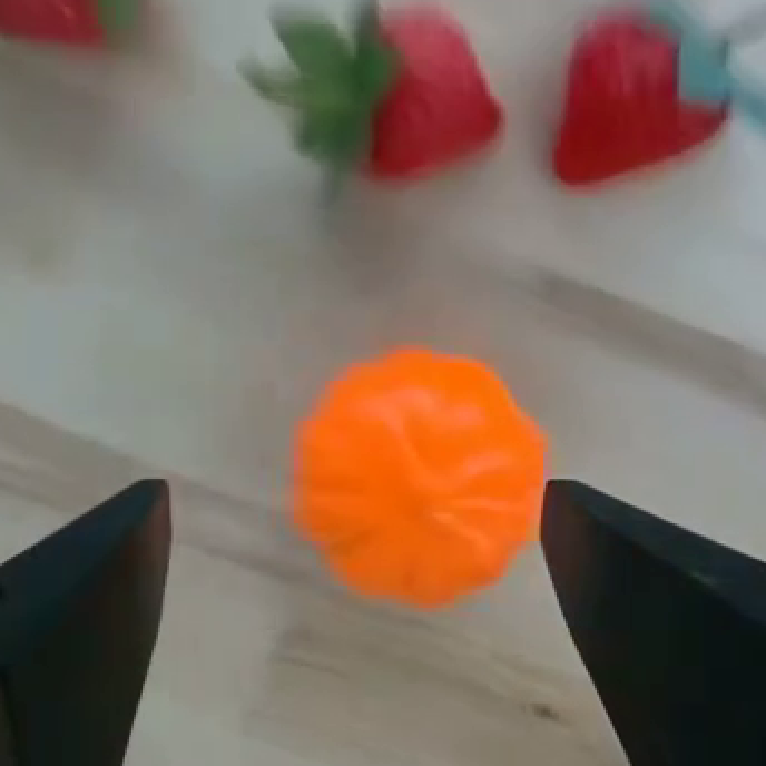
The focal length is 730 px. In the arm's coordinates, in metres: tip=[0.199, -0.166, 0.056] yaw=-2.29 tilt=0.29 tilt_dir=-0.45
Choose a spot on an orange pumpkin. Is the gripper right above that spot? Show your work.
Orange pumpkin: pixel (417, 482)
Where the gripper would land: (376, 477)
Offset right in the image ≈ 0.008 m
Offset up in the image ≈ -0.001 m
Image right, in the arm's axes = (cos(yaw), sin(yaw)) = (cos(-2.29), sin(-2.29)) = (-0.659, -0.752)
Image up, in the arm's axes = (-sin(yaw), cos(yaw)) = (0.752, -0.659)
Move = offset right · image right + offset up · image up = 0.008 · (-0.659, -0.752) + (-0.001) · (0.752, -0.659) = (-0.006, -0.005) m
Goal = tip + move = (0.199, -0.166) + (-0.006, -0.005) = (0.193, -0.171) m
Distance to move = √((-0.006)² + (-0.005)²) = 0.008 m
Lined up (within 0.02 m)? 0.008 < 0.02, so yes
